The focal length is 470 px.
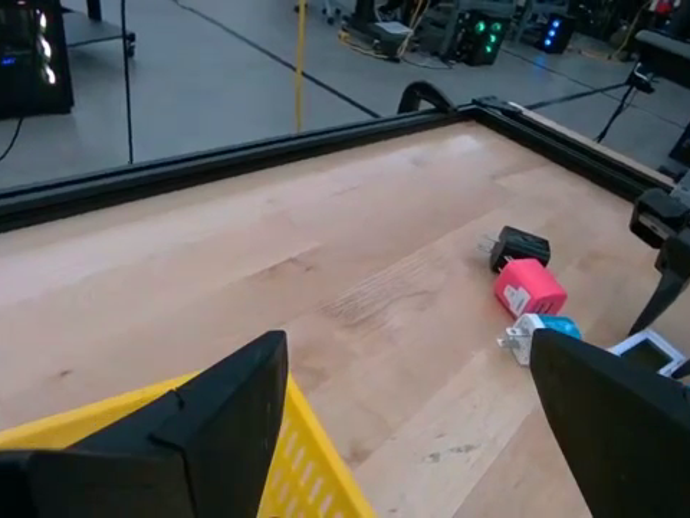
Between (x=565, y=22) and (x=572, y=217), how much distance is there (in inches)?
223.53

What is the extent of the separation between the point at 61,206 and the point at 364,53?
13.115 feet

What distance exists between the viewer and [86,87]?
2346 mm

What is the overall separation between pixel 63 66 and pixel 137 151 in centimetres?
55.2

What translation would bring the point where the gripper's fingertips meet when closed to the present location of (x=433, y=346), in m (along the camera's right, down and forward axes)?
(0.043, 0.037, 0.193)

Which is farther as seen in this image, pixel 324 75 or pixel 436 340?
pixel 324 75

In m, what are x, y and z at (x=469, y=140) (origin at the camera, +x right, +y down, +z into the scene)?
(0.164, -0.156, 0.609)

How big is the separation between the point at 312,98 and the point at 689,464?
2.997 meters

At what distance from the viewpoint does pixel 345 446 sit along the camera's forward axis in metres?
0.233

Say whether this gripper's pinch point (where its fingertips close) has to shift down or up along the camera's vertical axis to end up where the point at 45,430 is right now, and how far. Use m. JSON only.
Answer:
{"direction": "down", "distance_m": 0.036}

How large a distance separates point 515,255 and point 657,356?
0.121 meters

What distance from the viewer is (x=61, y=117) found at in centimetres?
206.2

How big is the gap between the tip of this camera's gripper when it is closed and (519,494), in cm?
17.4

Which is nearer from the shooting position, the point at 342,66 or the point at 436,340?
the point at 436,340

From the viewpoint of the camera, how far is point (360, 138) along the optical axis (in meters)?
0.519

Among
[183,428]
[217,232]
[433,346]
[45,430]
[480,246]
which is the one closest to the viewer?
[183,428]

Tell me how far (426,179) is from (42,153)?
183.8cm

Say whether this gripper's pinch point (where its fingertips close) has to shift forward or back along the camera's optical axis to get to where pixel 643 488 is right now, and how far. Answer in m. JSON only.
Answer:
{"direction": "back", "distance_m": 0.041}

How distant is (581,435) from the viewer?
0.276 ft

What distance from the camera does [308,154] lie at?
0.469 m

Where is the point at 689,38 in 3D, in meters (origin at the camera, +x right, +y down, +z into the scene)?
(0.682, -0.438, 0.890)

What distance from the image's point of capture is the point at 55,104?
211.6 cm

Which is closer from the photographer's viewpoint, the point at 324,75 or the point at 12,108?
the point at 12,108

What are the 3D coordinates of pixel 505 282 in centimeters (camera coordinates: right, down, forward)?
(12.0, 1.8, 34.3)

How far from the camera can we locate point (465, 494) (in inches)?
8.87

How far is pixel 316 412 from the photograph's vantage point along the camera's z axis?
0.807 ft

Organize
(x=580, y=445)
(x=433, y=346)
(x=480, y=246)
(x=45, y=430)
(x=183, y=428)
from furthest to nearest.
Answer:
(x=480, y=246), (x=433, y=346), (x=45, y=430), (x=580, y=445), (x=183, y=428)
